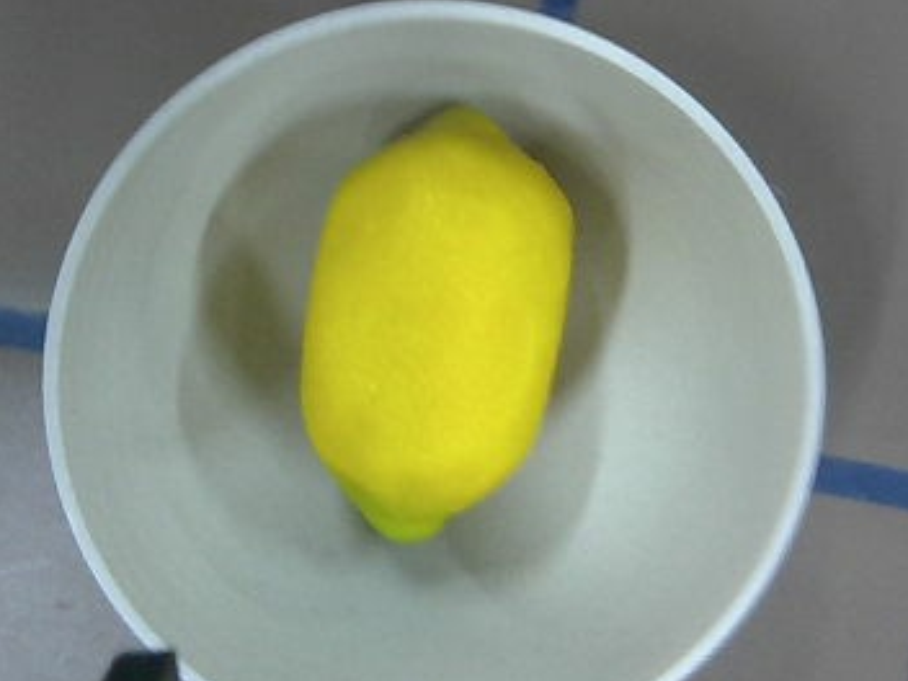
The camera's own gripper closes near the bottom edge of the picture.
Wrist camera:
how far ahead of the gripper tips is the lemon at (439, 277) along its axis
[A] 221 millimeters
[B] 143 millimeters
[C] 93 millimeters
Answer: C
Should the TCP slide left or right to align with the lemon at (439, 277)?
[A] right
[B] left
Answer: B
